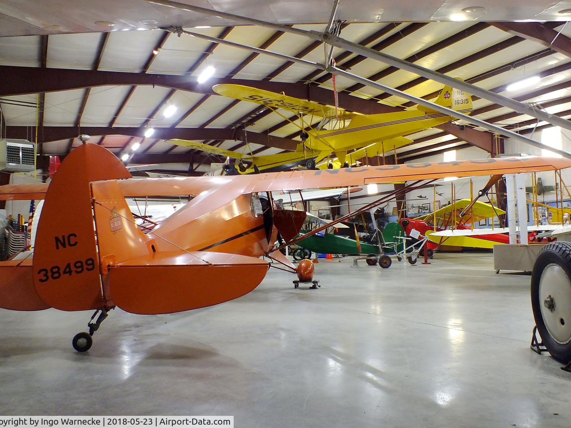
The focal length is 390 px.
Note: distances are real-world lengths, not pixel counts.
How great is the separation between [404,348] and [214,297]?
1.95 m

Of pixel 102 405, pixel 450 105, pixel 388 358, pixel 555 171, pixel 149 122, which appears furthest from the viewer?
pixel 149 122

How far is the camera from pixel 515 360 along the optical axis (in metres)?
3.29

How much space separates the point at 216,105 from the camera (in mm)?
16891

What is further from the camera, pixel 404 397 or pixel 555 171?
pixel 555 171

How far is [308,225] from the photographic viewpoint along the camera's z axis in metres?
14.6

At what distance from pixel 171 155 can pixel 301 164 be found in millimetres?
14503

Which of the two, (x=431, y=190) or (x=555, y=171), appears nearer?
(x=555, y=171)

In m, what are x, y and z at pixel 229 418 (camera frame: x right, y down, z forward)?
(-0.34, 1.22, 2.30)

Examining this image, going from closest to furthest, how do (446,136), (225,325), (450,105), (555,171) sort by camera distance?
(225,325) < (555,171) < (450,105) < (446,136)

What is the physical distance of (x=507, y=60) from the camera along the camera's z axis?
13.4 m

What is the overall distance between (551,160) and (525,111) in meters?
3.74

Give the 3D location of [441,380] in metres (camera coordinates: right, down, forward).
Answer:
(1.14, 1.22, 2.87)

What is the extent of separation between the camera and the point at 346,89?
1619 cm

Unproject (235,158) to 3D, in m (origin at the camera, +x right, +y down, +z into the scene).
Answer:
(-2.18, -2.42, 16.79)

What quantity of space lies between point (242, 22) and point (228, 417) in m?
2.57

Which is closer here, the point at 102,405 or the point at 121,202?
the point at 102,405

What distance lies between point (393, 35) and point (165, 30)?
10.7 m

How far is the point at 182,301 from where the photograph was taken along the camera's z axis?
9.42 feet

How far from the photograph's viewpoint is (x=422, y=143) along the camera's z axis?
2417 cm

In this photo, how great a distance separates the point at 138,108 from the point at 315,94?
7.39 metres

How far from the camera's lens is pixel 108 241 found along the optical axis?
321 centimetres

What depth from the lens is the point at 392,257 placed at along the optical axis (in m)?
16.7
